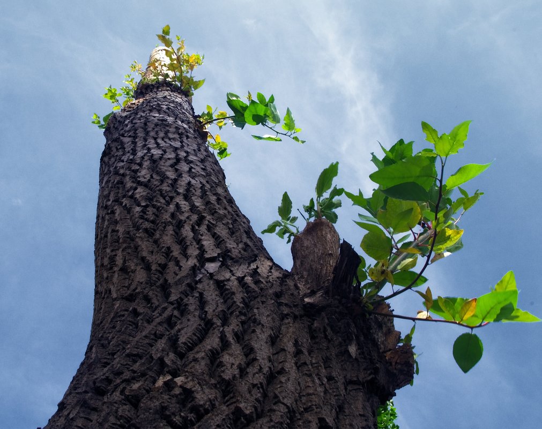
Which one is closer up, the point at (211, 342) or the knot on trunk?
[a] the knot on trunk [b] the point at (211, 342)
b
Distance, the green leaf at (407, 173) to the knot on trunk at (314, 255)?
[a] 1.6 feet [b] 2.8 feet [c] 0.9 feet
c
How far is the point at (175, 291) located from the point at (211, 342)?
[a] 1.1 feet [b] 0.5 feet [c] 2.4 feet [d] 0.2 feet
b
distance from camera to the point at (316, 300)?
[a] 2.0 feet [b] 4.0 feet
b
